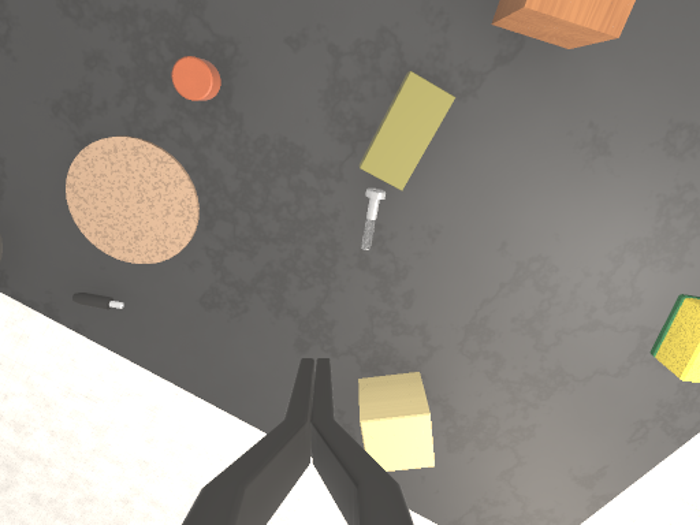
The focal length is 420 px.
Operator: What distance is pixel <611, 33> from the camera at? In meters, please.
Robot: 0.237
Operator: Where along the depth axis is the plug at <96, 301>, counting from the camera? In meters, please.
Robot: 0.352
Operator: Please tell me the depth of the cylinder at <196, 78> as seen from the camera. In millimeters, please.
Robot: 280
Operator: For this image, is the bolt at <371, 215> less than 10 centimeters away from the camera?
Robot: No
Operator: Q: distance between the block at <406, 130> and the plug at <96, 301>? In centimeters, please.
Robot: 28.8
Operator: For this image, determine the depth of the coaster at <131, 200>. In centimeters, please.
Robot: 32.7
